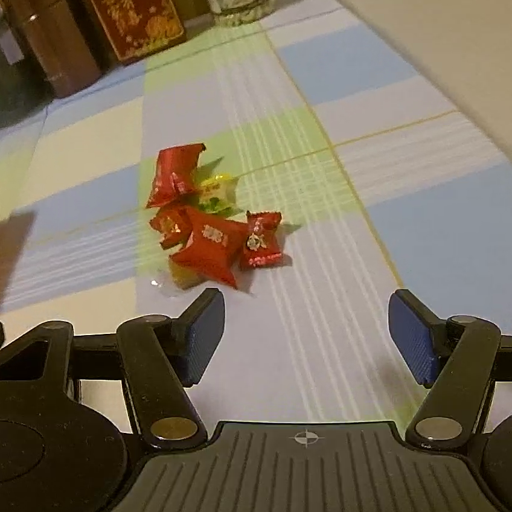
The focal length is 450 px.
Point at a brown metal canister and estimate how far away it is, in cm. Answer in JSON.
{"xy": [43, 5], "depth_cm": 51.7}
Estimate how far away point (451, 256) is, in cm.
27.0
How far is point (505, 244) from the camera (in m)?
0.265
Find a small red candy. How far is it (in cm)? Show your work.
Pixel: (211, 250)
Endpoints: (201, 275), (220, 217)
Size in pixels = √((220 - 201)² + (275 - 217)²) = 61 px
Real size ≈ 4.2 cm
Distance = focal length × real size / size in pixels = 450 × 4.2 / 61 = 31.0 cm
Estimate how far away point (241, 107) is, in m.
0.454
